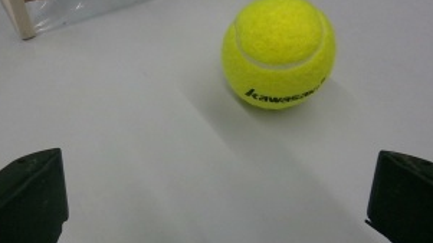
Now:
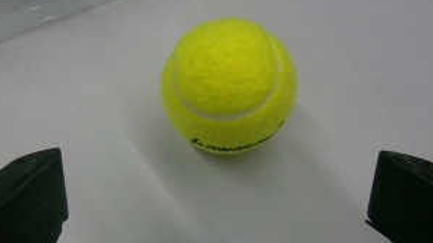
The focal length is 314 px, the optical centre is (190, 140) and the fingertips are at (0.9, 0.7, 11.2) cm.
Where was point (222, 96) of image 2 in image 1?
[279, 48]
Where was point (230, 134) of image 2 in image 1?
[283, 82]
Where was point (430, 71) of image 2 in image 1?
out of view
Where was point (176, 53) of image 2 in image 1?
[238, 19]
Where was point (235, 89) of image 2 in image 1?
[290, 43]
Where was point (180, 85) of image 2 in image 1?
[243, 41]
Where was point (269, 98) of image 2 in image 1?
[316, 53]
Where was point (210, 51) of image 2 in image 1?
[270, 14]
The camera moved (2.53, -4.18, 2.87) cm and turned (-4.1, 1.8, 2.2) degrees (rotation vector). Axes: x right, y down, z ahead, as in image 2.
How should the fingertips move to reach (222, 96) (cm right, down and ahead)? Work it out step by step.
Match in image 1: (279, 48)
Lens distortion: small
Without the rotation = (279, 48) rotated by (4.1, -1.8, -2.2) degrees = (266, 21)
Disparity in y = 21 − 96 = -75 px
Pixels from centre = 21 − 140 = -119 px
Depth = (focal length × move down − pixels from centre × move ahead) ÷ disparity = (314 × (-4.18) − (-119) × 2.87) ÷ (-75) = (-1312.52 − (-341.53)) ÷ (-75) = -970.99 ÷ (-75) = 12.9 cm
Right of the camera = (x − centre x) × depth ÷ focal length = (222 − 190) × 12.9 ÷ 314 = 1.3 cm
Down from the camera = (y − centre y) × depth ÷ focal length = (96 − 140) × 12.9 ÷ 314 = -1.8 cm
Offset = (right, down, depth) − fingertips = (1.3, -1.8, 12.9) − (0.9, 0.7, 11.2) = (0.4, -2.5, 1.7) cm
Between the fingers? no
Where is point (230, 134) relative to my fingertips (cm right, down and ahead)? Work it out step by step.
Match in image 1: (283, 82)
Lens distortion: small
Without the rotation = (283, 82) rotated by (4.1, -1.8, -2.2) degrees = (271, 56)
Disparity in y = 56 − 134 = -78 px
Pixels from centre = 56 − 140 = -84 px
Depth = (focal length × move down − pixels from centre × move ahead) ÷ disparity = (314 × (-4.18) − (-84) × 2.87) ÷ (-78) = (-1312.52 − (-241.08)) ÷ (-78) = -1071.44 ÷ (-78) = 13.7 cm
Right of the camera = (x − centre x) × depth ÷ focal length = (230 − 190) × 13.7 ÷ 314 = 1.7 cm
Down from the camera = (y − centre y) × depth ÷ focal length = (134 − 140) × 13.7 ÷ 314 = -0.3 cm
Offset = (right, down, depth) − fingertips = (1.7, -0.3, 13.7) − (0.9, 0.7, 11.2) = (0.8, -1.0, 2.5) cm
Between the fingers? no
